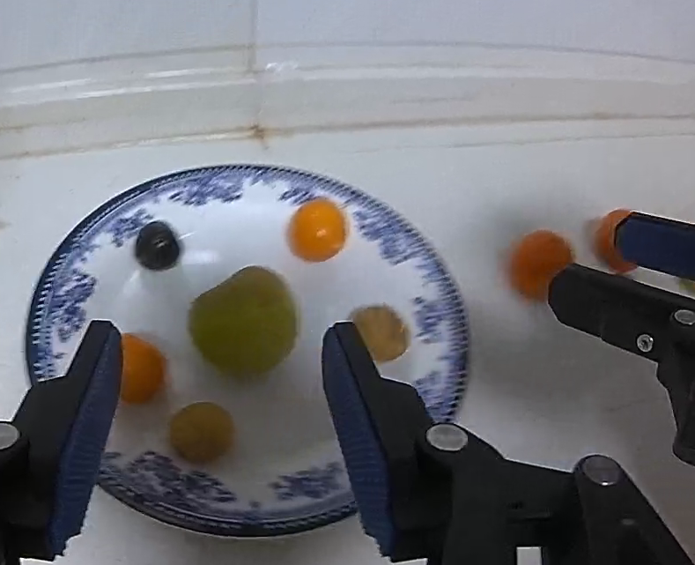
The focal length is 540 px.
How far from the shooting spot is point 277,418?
241 millimetres

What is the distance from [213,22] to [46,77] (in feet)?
0.396

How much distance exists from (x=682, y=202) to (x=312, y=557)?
41.5cm

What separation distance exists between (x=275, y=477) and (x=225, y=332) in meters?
0.066

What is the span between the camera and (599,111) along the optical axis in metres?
0.470

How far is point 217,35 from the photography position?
322 millimetres

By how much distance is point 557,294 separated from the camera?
15.9 centimetres

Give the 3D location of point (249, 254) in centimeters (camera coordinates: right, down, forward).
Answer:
(-5.5, -1.6, 29.9)

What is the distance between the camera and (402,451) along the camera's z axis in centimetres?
8.3

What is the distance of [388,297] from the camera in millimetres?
292

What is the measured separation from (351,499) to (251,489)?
41mm

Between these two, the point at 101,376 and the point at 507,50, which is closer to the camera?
the point at 101,376

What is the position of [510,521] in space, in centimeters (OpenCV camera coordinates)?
(2.6, 3.7, 7.5)

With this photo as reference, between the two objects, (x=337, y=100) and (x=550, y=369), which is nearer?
(x=550, y=369)

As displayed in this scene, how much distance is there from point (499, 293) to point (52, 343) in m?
0.247

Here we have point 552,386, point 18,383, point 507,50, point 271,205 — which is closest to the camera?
point 18,383

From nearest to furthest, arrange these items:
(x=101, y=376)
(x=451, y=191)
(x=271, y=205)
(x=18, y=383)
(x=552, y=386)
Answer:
(x=101, y=376) < (x=18, y=383) < (x=552, y=386) < (x=271, y=205) < (x=451, y=191)

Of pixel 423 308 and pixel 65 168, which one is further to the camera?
pixel 65 168

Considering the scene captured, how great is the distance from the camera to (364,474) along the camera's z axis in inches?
3.46

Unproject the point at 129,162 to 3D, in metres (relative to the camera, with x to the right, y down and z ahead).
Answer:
(-0.146, -0.080, 0.338)

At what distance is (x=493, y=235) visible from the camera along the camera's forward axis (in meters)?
0.347

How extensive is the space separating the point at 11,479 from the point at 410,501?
0.192 feet

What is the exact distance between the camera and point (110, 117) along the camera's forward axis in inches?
12.93
